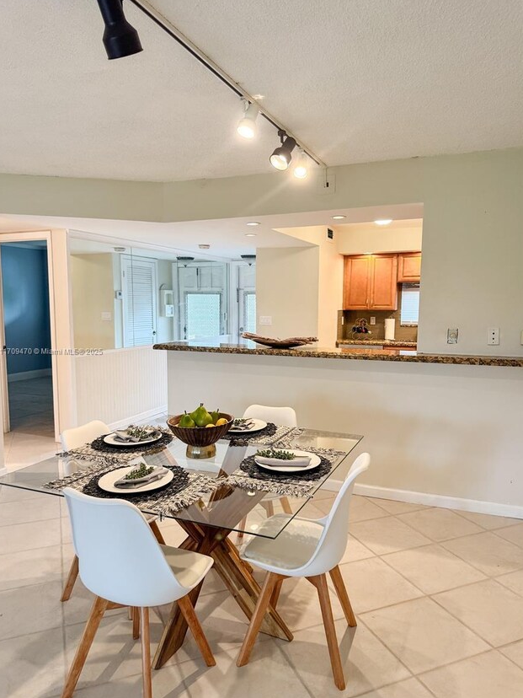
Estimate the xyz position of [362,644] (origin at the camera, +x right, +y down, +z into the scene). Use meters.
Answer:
(0.43, 1.27, 1.97)

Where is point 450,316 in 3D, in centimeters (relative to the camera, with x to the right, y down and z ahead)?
(134, -23, 326)

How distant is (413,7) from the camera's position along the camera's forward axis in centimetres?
159

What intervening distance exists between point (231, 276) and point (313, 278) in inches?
92.4

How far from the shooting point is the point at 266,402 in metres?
3.83

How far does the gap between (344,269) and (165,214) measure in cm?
300

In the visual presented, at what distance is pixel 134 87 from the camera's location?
7.04ft

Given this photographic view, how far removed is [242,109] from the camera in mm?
2407

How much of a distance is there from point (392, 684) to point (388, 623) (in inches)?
13.7

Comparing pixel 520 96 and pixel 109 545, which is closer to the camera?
pixel 109 545

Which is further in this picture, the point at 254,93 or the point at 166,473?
the point at 254,93

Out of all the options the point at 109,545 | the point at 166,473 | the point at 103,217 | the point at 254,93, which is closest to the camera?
the point at 109,545

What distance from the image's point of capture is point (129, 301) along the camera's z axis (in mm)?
5662

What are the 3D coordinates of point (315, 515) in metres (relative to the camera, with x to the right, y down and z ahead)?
(0.37, 1.13, 3.12)

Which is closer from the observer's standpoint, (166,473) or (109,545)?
(109,545)

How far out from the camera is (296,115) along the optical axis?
2.50 metres

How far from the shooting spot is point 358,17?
1640 mm

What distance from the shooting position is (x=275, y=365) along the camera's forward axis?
378 centimetres

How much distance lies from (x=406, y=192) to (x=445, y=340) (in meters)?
1.08

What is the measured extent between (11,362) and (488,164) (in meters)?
7.77

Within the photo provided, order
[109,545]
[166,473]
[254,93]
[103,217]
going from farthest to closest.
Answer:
[103,217], [254,93], [166,473], [109,545]

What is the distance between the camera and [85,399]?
15.9 ft

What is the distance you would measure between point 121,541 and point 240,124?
1.86m
